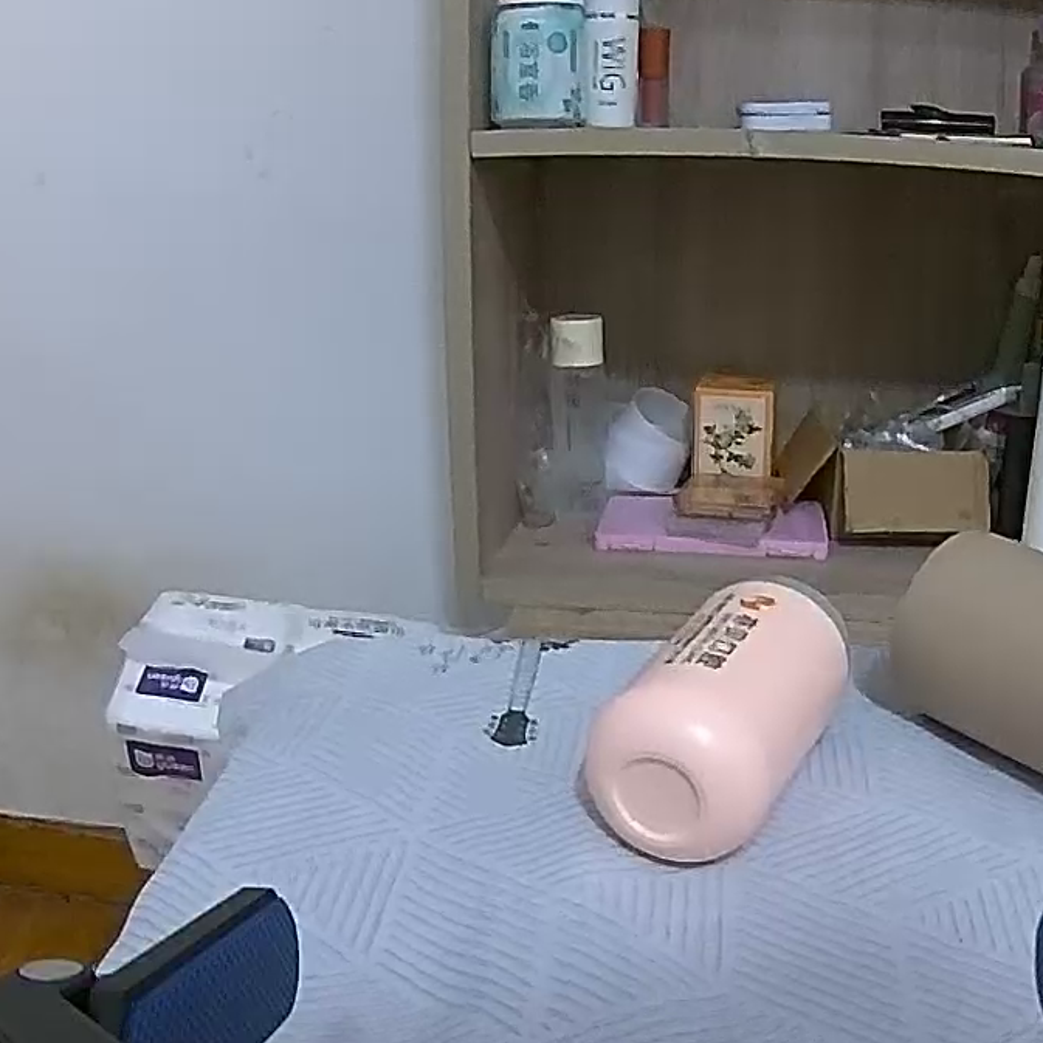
[request] Would the robot find the pink cup too wide for its fingers, which open to 6 inches?
[reply] Nope.
[request] To sit in the horizontal centre of the image, should the pink cup move right or left?
[reply] Left.
